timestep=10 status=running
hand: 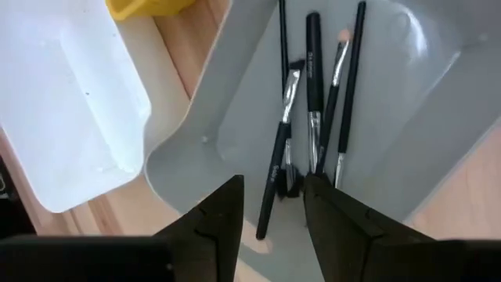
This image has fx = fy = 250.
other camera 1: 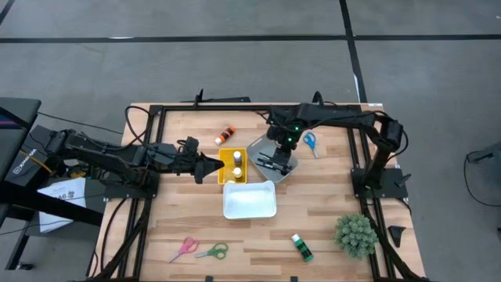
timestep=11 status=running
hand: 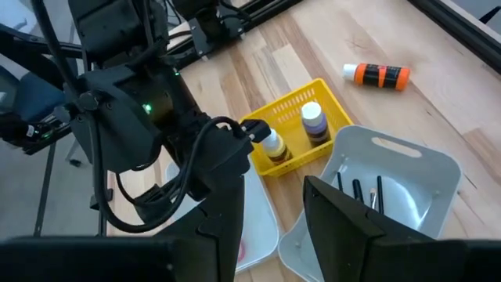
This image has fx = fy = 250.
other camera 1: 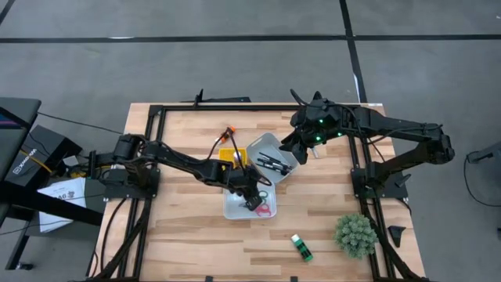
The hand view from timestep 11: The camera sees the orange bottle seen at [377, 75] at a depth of 0.406 m.
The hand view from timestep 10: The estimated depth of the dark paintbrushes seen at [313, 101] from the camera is 0.185 m.
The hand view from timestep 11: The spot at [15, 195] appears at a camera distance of 2.152 m.
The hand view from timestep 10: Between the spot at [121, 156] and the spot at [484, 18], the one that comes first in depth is the spot at [484, 18].
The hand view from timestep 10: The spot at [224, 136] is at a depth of 0.228 m.
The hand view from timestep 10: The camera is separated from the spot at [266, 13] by 0.185 m.
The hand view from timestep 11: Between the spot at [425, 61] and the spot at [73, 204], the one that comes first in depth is the spot at [425, 61].
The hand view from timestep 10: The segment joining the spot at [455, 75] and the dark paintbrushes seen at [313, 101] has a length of 0.084 m.
